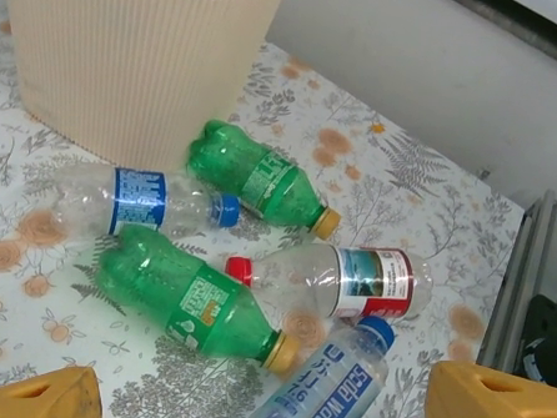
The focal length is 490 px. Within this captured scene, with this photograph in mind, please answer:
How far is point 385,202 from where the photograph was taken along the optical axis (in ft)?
1.92

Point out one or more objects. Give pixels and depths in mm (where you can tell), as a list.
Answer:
- green bottle (189,292): 345 mm
- blue-labelled water bottle (315,406)

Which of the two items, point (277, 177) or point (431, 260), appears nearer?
point (277, 177)

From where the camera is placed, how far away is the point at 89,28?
377 mm

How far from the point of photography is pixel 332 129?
649 millimetres

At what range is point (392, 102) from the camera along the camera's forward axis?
0.84 m

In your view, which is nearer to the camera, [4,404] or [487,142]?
[4,404]

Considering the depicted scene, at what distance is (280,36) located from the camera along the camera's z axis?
0.88m

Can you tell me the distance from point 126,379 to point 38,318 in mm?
80

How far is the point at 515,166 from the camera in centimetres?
79.1

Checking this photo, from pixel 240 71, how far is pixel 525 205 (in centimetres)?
56.2

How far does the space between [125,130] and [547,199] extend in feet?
1.95

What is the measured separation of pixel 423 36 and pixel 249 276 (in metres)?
0.54

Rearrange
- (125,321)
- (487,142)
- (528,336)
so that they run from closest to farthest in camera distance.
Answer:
(125,321) → (528,336) → (487,142)

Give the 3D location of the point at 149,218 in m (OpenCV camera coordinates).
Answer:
(-0.106, 0.008, 0.399)

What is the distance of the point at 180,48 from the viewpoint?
37.7 centimetres

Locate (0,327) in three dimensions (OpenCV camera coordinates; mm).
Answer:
(-199, 85, 340)

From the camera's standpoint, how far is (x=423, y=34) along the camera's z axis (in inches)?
29.91
